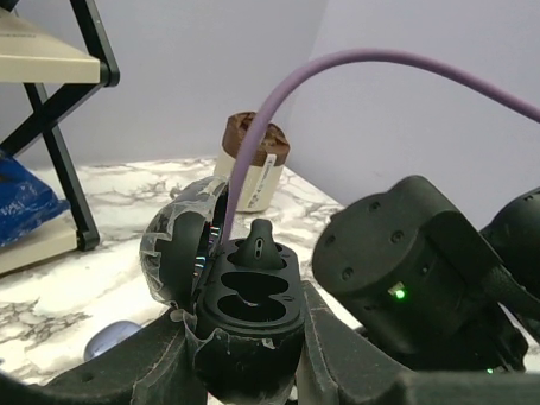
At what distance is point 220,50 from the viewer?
2.768ft

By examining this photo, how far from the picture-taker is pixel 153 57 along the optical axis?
0.77 meters

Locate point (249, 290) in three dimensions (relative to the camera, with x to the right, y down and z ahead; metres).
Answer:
(-0.005, 0.022, 0.113)

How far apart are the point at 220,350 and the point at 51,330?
41.7 centimetres

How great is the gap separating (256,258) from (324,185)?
89.7cm

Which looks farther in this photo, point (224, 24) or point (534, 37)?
point (224, 24)

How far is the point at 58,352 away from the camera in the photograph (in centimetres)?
42.4

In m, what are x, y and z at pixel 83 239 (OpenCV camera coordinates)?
(-0.223, 0.044, 0.554)

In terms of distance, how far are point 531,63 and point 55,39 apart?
0.65m

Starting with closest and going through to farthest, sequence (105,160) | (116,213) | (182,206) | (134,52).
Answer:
1. (182,206)
2. (116,213)
3. (134,52)
4. (105,160)

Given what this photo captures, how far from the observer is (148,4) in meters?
0.71

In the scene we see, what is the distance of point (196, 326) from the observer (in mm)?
97

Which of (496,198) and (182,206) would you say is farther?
(496,198)

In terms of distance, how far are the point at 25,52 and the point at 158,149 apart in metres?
0.44

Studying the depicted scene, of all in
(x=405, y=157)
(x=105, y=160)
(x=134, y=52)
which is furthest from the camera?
(x=405, y=157)

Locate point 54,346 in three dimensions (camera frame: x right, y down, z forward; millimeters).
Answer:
(-204, 135, 429)

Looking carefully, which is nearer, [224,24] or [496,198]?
[496,198]

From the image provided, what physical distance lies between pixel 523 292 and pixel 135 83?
68.9 centimetres

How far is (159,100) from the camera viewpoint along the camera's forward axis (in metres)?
0.81

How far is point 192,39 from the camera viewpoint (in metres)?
0.80

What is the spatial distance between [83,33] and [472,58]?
23.09 inches

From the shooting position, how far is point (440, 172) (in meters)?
0.82

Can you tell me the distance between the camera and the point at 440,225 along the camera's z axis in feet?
0.65
